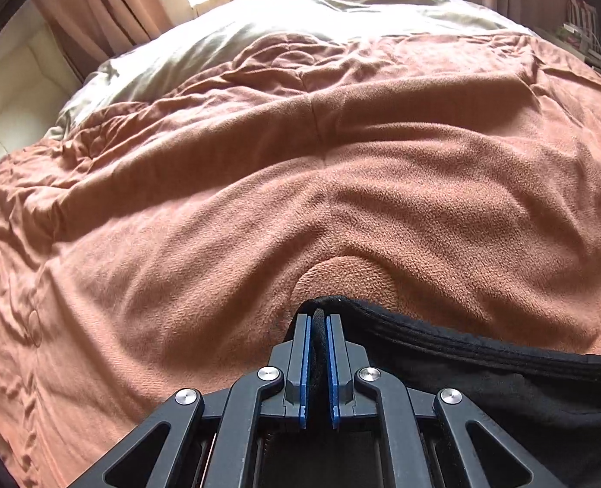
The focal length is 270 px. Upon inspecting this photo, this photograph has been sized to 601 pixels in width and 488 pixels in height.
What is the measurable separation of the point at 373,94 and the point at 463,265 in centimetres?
14.6

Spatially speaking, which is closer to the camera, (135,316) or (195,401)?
(195,401)

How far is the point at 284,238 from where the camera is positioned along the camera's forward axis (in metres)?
0.152

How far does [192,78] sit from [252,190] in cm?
32.4

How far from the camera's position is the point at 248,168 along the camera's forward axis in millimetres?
199

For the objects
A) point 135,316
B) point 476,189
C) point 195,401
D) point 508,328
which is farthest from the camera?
point 135,316

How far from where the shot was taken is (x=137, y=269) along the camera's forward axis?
174 millimetres

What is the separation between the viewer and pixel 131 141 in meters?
0.309

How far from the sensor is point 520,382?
7.9cm

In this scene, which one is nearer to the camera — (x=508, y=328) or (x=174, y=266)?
(x=508, y=328)

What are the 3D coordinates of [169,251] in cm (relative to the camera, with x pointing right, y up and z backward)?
(-9.2, -0.5, -17.1)

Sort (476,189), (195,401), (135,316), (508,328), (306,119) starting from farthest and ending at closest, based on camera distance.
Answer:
(306,119), (135,316), (476,189), (508,328), (195,401)

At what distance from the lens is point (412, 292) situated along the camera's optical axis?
0.403ft

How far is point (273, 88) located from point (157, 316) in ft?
0.885

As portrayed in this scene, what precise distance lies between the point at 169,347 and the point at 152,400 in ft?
0.140

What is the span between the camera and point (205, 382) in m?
0.138

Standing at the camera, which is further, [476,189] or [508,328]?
[476,189]

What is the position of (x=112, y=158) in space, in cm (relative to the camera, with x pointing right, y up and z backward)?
(-28.5, 13.1, -31.4)

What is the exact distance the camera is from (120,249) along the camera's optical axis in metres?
0.192

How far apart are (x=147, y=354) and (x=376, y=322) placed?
0.150m

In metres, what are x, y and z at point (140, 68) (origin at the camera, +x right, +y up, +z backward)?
(-0.358, 0.387, -0.413)

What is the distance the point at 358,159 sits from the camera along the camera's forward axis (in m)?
0.169

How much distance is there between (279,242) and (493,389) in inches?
5.38
